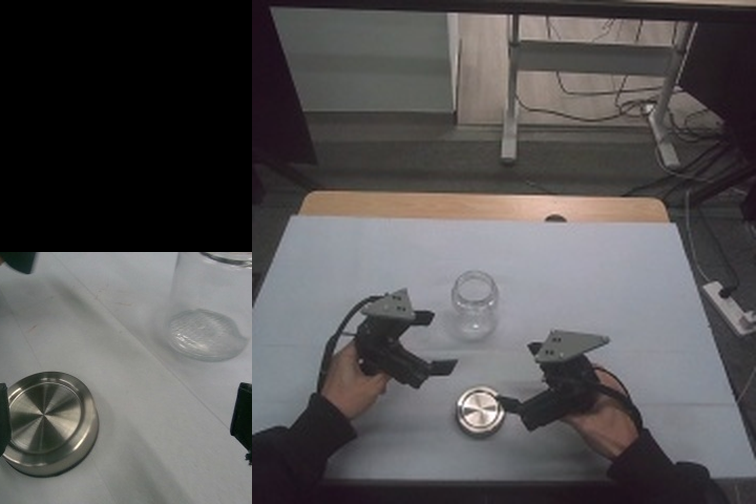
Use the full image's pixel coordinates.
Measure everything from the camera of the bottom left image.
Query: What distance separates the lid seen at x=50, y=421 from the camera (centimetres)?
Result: 14.5
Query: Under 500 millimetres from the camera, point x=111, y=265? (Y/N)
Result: Y
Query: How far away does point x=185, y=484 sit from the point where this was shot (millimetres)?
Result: 144
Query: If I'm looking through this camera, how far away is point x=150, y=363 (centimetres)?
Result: 20.2
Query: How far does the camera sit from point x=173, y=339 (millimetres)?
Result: 217
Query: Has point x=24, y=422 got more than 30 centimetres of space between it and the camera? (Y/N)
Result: N
